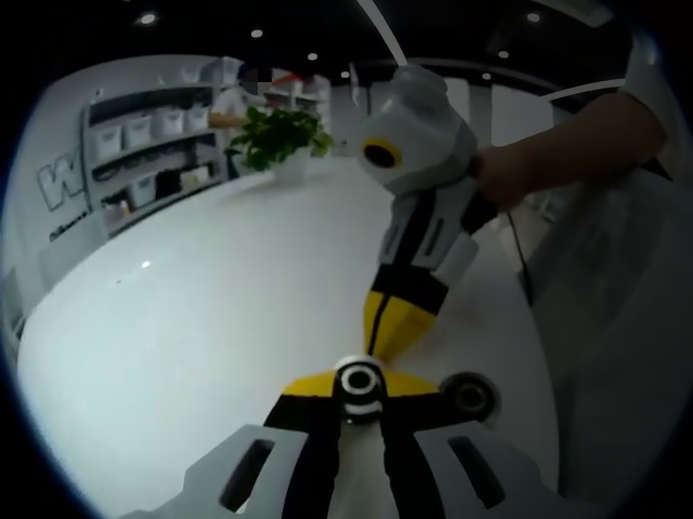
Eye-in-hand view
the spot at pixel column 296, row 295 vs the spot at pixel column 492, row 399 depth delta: 12.6 cm.
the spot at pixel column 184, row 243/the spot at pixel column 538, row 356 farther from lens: The spot at pixel column 184, row 243.
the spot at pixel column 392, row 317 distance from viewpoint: 13.0 cm.
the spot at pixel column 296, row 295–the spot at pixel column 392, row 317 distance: 12.2 cm.
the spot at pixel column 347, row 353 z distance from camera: 16.0 cm.
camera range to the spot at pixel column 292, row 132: 62.7 cm.
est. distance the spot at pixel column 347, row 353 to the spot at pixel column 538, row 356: 15.8 cm.
